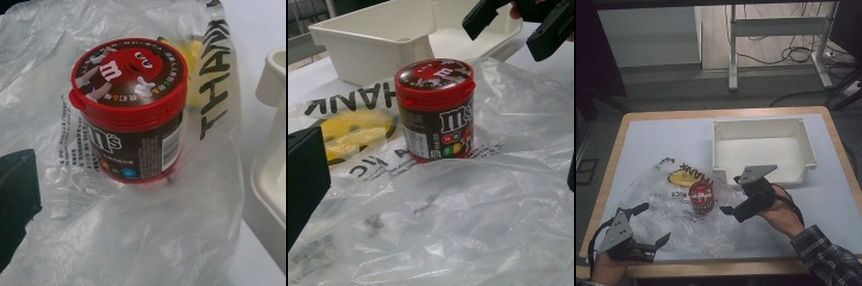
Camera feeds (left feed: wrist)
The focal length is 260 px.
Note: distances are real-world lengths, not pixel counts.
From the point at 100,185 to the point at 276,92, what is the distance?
0.112m

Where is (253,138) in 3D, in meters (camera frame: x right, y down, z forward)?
(0.087, -0.003, 0.204)

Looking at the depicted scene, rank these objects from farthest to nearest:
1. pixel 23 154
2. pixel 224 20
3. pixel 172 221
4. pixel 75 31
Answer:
pixel 75 31 → pixel 224 20 → pixel 172 221 → pixel 23 154

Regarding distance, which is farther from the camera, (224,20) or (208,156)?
(224,20)

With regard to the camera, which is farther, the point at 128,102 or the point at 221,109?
the point at 221,109

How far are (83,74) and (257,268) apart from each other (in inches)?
5.69

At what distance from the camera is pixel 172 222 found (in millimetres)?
123

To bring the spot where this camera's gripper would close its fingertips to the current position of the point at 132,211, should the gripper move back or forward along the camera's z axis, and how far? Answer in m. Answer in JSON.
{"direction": "forward", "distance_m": 0.026}

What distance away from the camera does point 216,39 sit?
204mm

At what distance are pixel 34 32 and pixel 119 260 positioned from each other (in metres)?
0.261

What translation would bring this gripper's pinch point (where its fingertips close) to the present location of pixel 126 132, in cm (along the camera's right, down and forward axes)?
(-1.6, -1.2, 2.2)

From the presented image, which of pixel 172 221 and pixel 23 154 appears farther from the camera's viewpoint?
pixel 172 221

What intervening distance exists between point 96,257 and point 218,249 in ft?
0.192

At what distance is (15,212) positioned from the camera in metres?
0.065

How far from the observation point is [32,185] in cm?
7.4

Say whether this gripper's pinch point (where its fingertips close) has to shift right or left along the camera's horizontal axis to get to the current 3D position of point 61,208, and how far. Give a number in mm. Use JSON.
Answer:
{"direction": "left", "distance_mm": 55}

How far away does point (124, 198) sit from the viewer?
15.0 centimetres

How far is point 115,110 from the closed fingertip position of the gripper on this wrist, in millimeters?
32

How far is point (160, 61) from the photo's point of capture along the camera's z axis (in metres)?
0.141

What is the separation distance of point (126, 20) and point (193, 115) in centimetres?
14.2

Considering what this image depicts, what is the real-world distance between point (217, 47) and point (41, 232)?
176 millimetres

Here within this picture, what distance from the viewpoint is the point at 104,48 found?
0.505ft

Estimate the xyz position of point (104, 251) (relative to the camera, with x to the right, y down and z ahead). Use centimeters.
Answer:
(-1.9, 5.4, 12.7)

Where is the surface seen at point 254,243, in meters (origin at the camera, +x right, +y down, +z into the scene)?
(0.066, 0.059, 0.153)

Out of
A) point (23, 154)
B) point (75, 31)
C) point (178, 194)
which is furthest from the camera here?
point (75, 31)

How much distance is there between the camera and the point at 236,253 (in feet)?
0.493

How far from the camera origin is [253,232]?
157 millimetres
